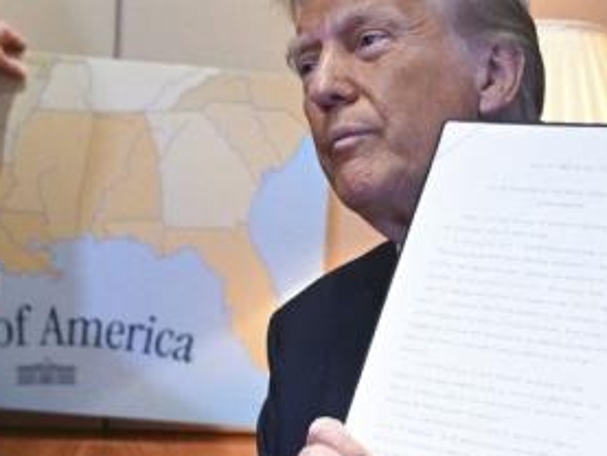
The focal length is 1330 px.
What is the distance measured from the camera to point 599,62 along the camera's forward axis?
95.0 inches

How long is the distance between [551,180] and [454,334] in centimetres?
11

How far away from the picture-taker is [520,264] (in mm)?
783

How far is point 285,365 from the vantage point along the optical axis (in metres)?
1.26

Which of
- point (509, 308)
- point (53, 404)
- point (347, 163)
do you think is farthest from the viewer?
point (53, 404)

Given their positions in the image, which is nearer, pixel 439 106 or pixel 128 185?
pixel 439 106

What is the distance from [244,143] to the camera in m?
2.48

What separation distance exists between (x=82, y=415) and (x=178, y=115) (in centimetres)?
57

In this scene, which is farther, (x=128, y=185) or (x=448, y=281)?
(x=128, y=185)

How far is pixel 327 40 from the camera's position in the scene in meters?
1.32

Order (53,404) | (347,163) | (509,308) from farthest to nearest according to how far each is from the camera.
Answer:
(53,404)
(347,163)
(509,308)

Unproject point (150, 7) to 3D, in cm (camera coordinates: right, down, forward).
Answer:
(-31, -44, 266)

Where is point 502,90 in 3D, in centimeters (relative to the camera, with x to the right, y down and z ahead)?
(20, -14, 132)

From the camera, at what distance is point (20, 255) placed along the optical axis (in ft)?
7.94

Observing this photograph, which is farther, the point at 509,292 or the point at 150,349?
the point at 150,349

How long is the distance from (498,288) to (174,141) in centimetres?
173

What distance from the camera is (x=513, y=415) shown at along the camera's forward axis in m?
0.74

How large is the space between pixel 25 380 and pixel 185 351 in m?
0.28

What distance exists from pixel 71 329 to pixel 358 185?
1.26 m

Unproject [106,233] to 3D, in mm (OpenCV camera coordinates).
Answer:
(-357, 9, 2437)

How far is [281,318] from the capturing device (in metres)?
1.32

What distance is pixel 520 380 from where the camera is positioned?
748 millimetres

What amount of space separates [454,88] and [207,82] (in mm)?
1252
